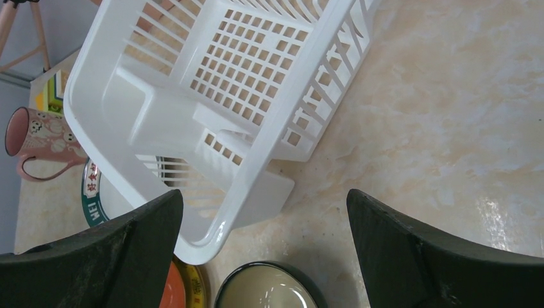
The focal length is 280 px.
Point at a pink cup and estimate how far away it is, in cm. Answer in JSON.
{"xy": [40, 138], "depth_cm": 46.6}
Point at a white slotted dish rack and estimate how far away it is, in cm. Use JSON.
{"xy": [210, 92], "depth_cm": 42.3}
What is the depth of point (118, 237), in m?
0.08
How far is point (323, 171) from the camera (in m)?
0.32
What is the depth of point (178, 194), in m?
0.14
